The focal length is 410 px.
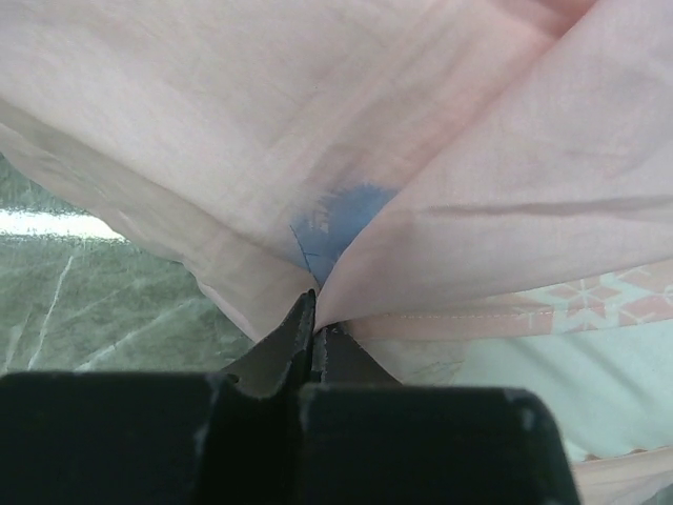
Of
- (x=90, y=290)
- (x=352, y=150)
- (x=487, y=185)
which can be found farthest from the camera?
(x=90, y=290)

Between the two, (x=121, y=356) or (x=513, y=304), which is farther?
(x=121, y=356)

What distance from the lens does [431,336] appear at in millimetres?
172

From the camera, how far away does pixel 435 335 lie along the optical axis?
173 millimetres

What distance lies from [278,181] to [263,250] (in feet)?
0.094

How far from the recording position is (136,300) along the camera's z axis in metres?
0.265

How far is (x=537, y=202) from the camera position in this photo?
5.58 inches

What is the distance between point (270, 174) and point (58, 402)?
136 millimetres

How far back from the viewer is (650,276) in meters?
0.168

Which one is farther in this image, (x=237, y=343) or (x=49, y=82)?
(x=237, y=343)

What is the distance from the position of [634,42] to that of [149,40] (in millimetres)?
167

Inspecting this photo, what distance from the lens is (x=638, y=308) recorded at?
6.76 inches

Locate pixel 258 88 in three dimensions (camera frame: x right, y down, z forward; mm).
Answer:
(-30, -65, 160)

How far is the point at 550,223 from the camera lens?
0.470 feet

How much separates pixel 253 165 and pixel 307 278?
49 millimetres

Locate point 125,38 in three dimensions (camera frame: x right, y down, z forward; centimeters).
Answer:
(-7.8, -8.1, 15.2)

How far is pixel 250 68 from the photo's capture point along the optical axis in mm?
158

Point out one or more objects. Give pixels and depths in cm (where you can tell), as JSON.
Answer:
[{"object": "pillowcase", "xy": [315, 126], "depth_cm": 16.0}, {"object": "pillow", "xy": [547, 383]}]
